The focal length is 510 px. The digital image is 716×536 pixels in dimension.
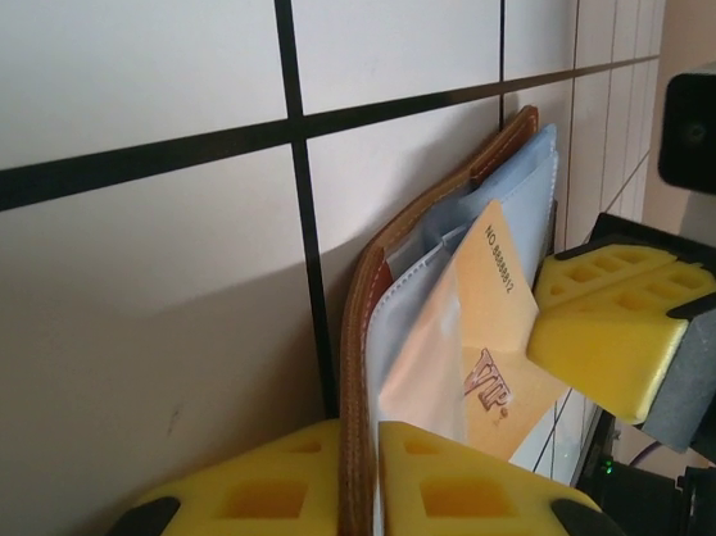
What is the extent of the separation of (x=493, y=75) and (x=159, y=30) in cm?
11.7

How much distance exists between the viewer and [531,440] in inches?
10.24

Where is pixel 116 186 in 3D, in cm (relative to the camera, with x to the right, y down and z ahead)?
(-2.9, -1.0, 6.0)

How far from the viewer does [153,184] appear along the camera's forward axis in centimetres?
6.4

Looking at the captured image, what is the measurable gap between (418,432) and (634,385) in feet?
0.290

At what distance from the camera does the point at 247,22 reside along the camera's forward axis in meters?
0.072

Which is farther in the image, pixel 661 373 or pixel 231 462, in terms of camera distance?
pixel 661 373

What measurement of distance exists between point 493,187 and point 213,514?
0.101m

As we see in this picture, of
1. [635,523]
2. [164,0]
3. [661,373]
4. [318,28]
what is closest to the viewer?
[164,0]

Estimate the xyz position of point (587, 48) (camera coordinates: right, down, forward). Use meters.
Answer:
(0.115, -0.110, 0.250)

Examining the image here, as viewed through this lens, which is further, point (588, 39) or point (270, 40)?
point (588, 39)

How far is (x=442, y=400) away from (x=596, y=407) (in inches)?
16.08

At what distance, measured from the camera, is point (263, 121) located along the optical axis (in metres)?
0.078

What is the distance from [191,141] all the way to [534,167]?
0.356ft

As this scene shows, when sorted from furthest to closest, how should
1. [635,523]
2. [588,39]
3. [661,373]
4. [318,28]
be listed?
[635,523], [588,39], [661,373], [318,28]

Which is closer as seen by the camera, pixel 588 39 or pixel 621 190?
pixel 588 39

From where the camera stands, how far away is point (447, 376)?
4.71 inches

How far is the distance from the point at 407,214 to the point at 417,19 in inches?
1.72

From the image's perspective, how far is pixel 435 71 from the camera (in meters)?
0.122

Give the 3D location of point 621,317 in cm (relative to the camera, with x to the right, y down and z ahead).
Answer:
(7.3, 1.4, 14.1)

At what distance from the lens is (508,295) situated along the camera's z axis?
0.441 ft

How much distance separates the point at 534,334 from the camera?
15.1 cm

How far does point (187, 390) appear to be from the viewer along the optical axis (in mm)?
73
